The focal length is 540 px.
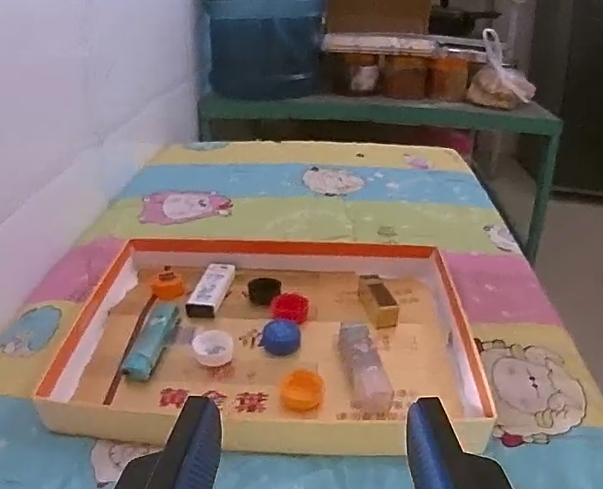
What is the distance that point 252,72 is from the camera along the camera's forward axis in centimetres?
114.2

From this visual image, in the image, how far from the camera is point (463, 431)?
1.004 feet

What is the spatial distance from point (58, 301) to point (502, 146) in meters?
2.377

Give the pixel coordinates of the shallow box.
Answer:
[84, 416]

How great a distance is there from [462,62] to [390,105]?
0.723ft

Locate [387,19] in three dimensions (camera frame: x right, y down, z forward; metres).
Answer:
(0.198, -0.533, 1.183)

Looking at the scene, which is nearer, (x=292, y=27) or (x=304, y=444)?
(x=304, y=444)

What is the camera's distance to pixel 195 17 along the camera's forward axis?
105.4 centimetres

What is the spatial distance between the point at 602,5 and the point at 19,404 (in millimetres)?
2179

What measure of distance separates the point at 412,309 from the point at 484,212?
26.4 cm

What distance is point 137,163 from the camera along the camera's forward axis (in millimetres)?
800

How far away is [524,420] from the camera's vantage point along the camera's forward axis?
34.3 cm

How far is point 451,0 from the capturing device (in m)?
2.173

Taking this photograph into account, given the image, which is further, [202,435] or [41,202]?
[41,202]

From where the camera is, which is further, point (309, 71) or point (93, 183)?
point (309, 71)

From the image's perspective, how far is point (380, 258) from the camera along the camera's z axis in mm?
506

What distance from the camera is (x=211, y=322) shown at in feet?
1.440

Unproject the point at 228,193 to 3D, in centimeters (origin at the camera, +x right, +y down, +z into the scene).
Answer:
(-9.6, -6.6, 70.0)
